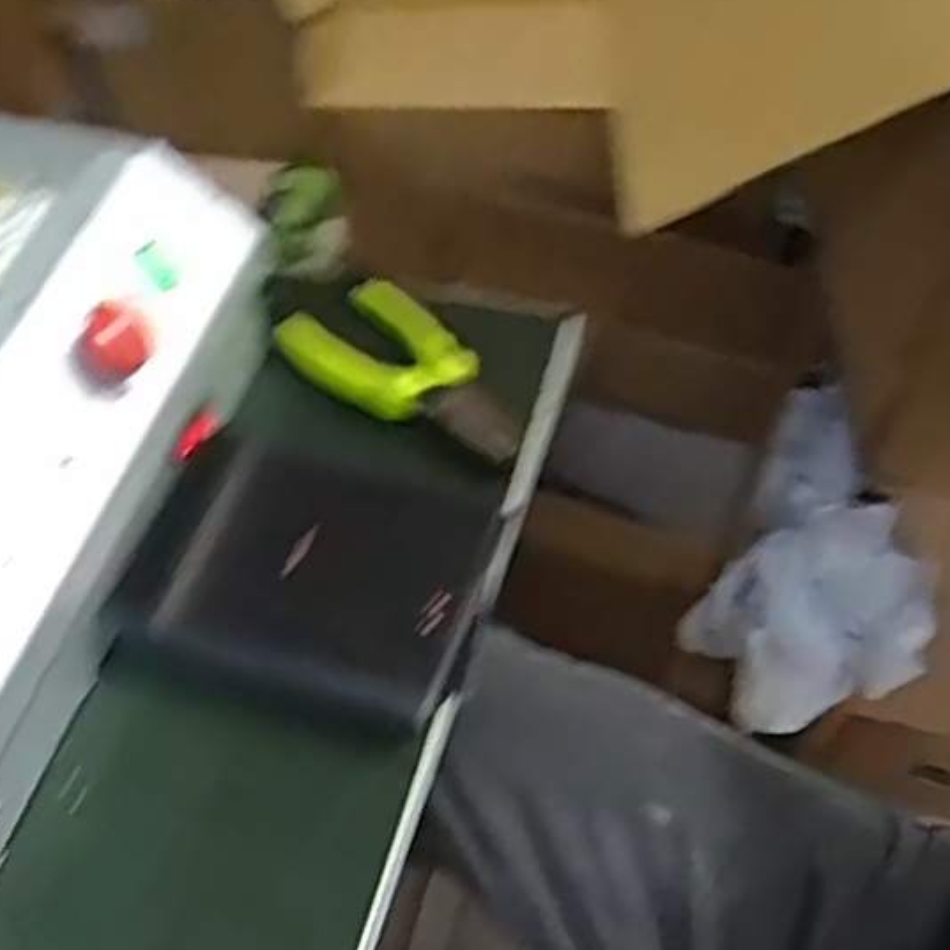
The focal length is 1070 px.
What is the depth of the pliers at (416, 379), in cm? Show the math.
Edge pixels: (286, 314), (517, 453)
Physical size parallel to the image plane ~ 13.4 cm
Size in the image = sqrt((517 - 286)**2 + (453 - 314)**2) = 270 px
Distance = focal length * physical size / size in the image = 1070 * 13.4 / 270 = 53.1 cm
